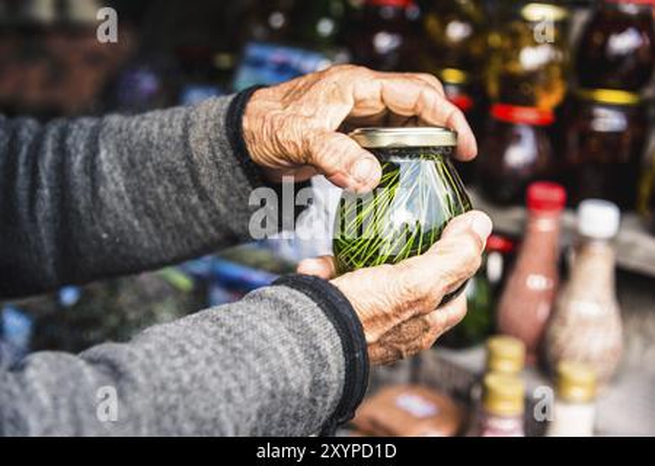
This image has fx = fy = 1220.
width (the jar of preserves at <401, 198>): 4 in
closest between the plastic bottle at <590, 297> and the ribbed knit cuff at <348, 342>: the ribbed knit cuff
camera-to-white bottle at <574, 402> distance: 41 in
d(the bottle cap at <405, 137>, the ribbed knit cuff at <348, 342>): 6 in
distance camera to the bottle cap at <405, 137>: 32 in
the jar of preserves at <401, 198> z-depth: 33 in
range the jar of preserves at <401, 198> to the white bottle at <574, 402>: 13 in
